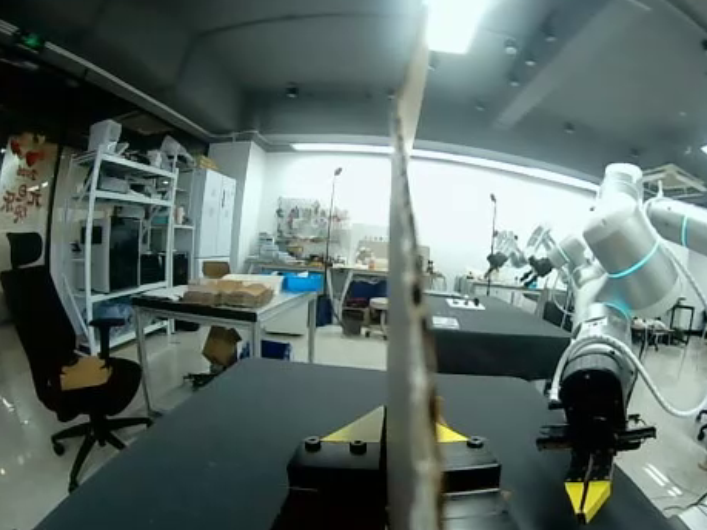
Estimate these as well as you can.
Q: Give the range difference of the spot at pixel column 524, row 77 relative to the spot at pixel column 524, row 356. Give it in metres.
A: by 1.56 m
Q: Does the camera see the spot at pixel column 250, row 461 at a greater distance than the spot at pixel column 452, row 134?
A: No.
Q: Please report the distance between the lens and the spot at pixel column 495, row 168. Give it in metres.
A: That's 4.61 m.
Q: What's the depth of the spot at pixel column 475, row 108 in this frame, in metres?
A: Roughly 4.04 m.
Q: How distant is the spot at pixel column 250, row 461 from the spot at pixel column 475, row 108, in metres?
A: Just about 4.83 m.
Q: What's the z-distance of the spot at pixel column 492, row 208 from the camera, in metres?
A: The spot at pixel column 492, row 208 sits about 4.61 m away.
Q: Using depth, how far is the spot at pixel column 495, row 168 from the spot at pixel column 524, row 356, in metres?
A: roughly 4.30 m
